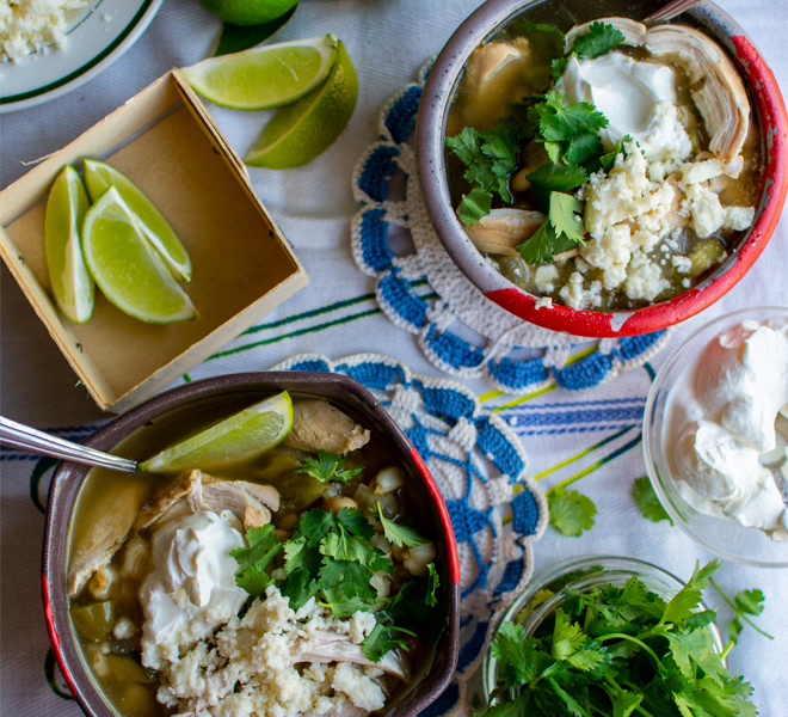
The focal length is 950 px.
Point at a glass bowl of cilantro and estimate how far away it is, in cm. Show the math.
Position in the image: (611, 647)
Opposite edges: (492, 647), (731, 644)
Apparent span = √((731 - 492)² + (647 - 644)²) = 239 px
Physical span ≈ 8.6 cm
Depth = focal length × physical span / apparent span = 950 × 8.6 / 239 = 34.2 cm
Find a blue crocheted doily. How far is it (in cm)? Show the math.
Position in the image: (454, 296)
Opposite edges: (354, 172), (571, 390)
Apparent span = √((571 - 354)² + (390 - 172)²) = 308 px
Physical span ≈ 12.5 cm
Depth = focal length × physical span / apparent span = 950 × 12.5 / 308 = 38.6 cm
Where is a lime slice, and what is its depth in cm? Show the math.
Position in the image: (68, 246)
Opposite edges: (63, 167), (75, 323)
Apparent span = √((75 - 63)² + (323 - 167)²) = 156 px
Physical span ≈ 6.1 cm
Depth = focal length × physical span / apparent span = 950 × 6.1 / 156 = 37.1 cm
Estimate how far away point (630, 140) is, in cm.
33.7
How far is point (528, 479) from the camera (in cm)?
38.6
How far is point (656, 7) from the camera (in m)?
0.354
